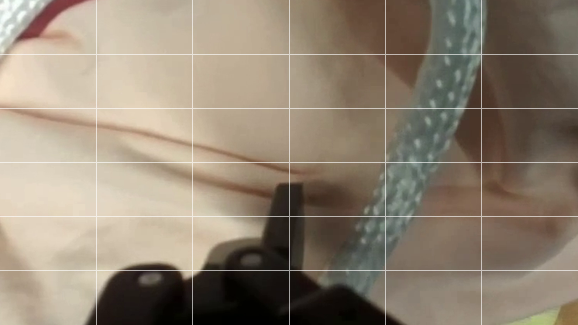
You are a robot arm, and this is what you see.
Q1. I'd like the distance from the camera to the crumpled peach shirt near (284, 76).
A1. around 0.167 meters

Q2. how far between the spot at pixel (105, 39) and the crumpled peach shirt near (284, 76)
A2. around 0.057 meters

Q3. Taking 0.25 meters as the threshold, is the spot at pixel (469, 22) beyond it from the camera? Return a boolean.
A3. false

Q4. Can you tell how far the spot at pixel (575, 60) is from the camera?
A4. around 0.150 meters

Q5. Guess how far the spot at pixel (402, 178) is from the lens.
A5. around 0.148 meters

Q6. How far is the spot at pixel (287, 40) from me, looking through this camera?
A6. around 0.165 meters

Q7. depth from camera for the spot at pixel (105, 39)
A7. around 0.178 meters

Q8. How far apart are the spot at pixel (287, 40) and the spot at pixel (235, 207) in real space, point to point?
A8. around 0.053 meters

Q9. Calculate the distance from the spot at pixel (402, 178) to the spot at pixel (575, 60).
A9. around 0.060 meters

